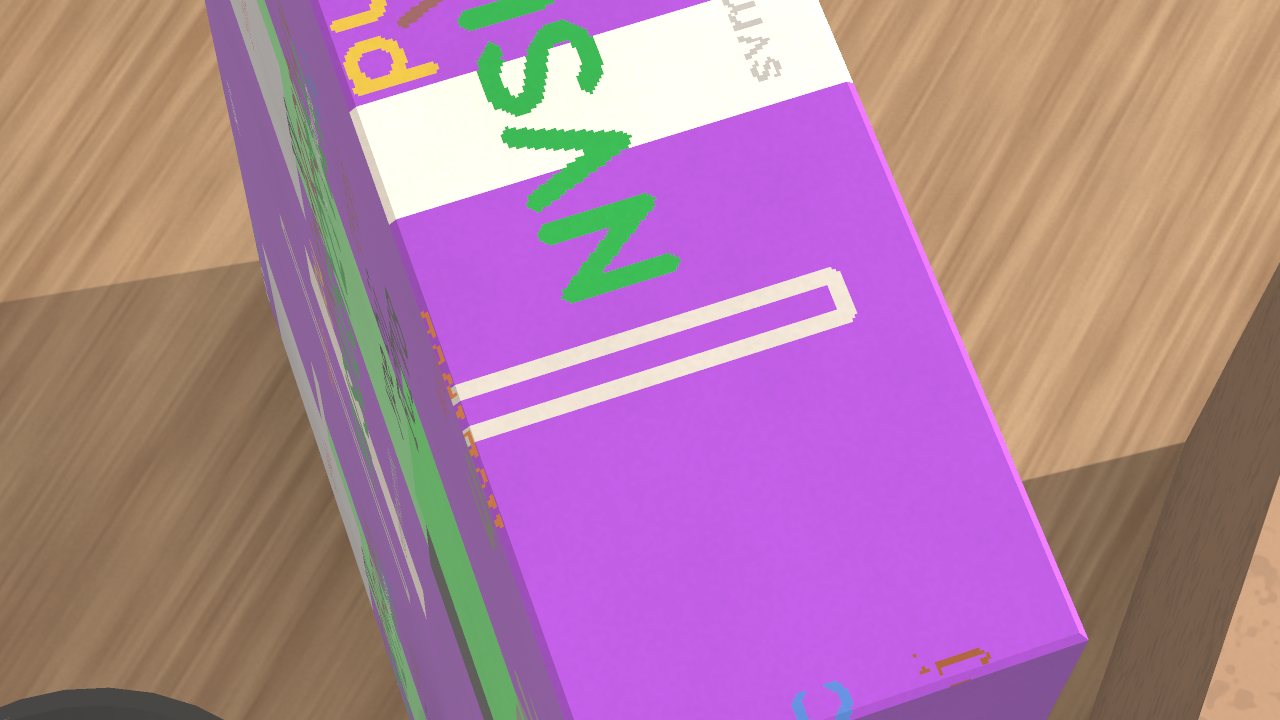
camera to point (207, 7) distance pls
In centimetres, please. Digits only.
53.6

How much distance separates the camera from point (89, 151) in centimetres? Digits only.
66.6

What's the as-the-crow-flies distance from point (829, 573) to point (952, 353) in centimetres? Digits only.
2.7

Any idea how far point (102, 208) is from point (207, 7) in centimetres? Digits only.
13.4

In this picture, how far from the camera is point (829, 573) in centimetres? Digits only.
31.2

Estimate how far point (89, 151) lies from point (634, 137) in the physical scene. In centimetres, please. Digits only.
35.7

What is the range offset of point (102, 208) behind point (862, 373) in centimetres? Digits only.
34.1

